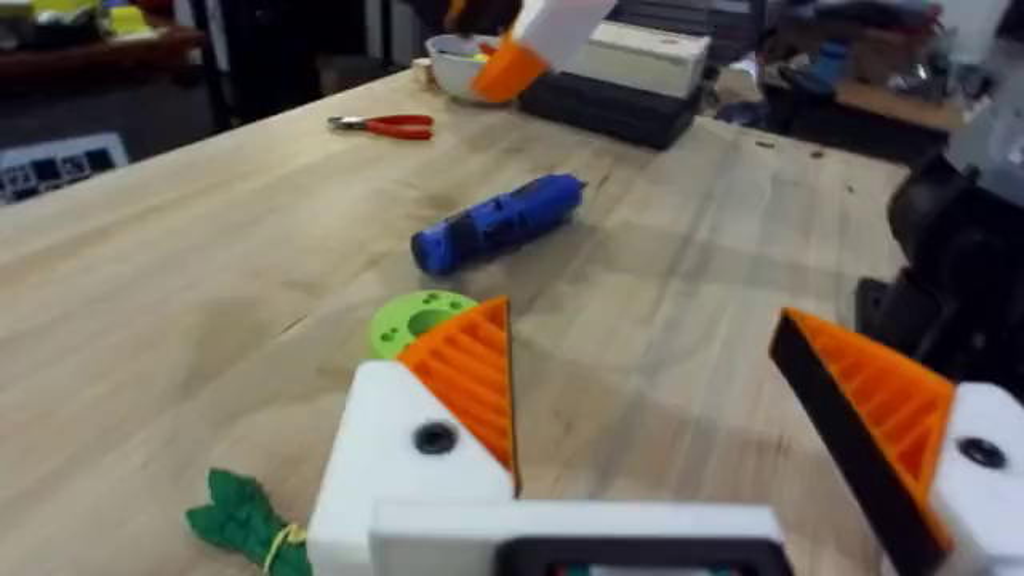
estimated width of the blue screwdriver = 51 mm
the vegetable distance to camera = 283 mm
estimated 3D distance, the blue screwdriver at (x=504, y=223) to the vegetable at (x=240, y=520) = 318 mm
